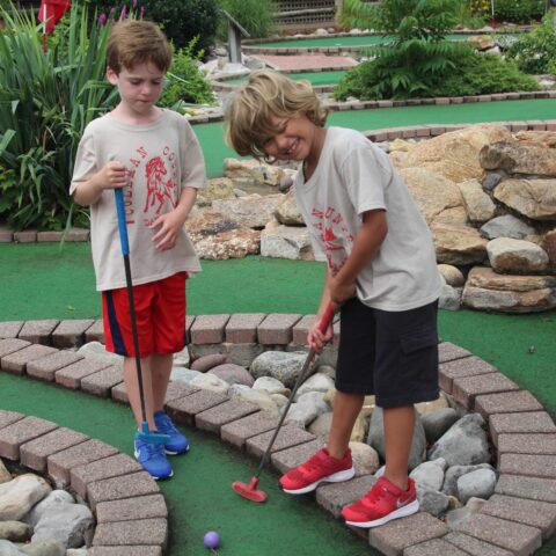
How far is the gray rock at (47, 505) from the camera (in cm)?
290.4
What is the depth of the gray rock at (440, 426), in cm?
337.9
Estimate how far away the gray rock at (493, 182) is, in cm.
513.7
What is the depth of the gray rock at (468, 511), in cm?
276.8
